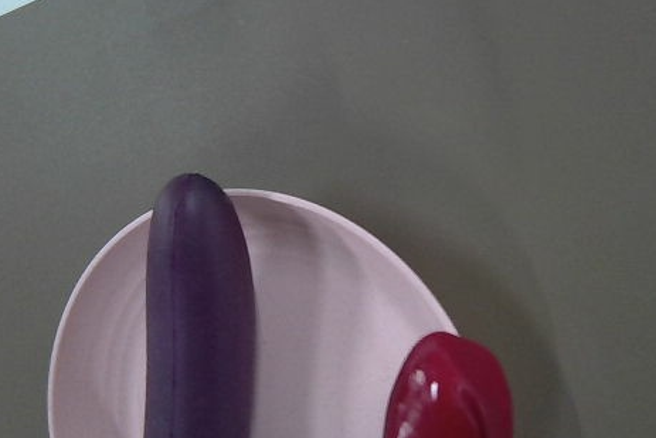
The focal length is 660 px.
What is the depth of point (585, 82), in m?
0.238
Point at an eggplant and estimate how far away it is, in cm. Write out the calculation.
Location: (199, 298)
Edge pixels: (147, 368), (251, 373)
Size in pixels = sqrt((251 - 147)^2 + (373 - 368)^2) = 104 px
Physical size ≈ 3.7 cm
Distance from the camera = focal length * physical size / size in pixels = 660 * 3.7 / 104 = 23.5 cm
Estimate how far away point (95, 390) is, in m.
0.300
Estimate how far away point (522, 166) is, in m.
0.247
